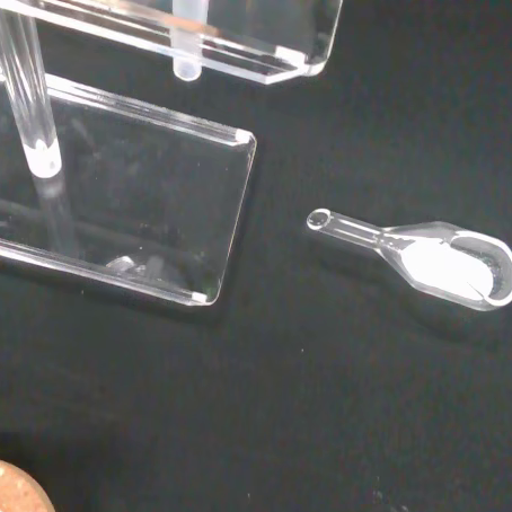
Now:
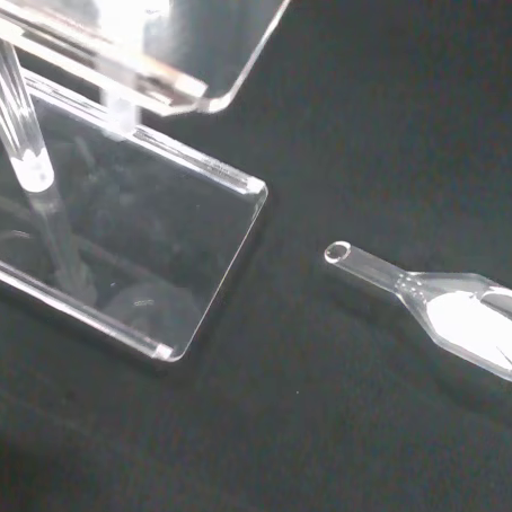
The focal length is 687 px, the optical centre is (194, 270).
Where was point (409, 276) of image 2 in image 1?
[386, 232]
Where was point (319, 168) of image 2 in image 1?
[288, 142]
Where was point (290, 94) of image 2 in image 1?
hidden
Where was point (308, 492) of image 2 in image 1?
[326, 435]
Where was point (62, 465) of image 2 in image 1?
[107, 451]
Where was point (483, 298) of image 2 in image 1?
[451, 242]
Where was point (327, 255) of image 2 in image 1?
[310, 223]
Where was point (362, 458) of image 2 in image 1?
[367, 398]
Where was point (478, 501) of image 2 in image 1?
[468, 417]
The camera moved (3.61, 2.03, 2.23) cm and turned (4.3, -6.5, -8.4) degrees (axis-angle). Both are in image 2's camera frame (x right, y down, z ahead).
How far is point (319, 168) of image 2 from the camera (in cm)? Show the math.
In image 1: (288, 142)
Lens distortion: small
With the camera's turn undone = (288, 142) rotated by (-4.3, 6.5, 8.4) degrees = (382, 213)
Disparity in x = 382 - 319 = 63 px
Pixels from centre = 382 - 194 = 188 px
Depth = (focal length * move right - pixels from centre * move ahead) / disparity = (687 * 3.61 - 188 * 2.23) / 63 = (2480.07 - 419.24) / 63 = 2060.83 / 63 = 32.7 cm
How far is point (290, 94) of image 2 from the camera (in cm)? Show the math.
In image 1: hidden, so can't triangulate
Estimated depth: about 34.6 cm
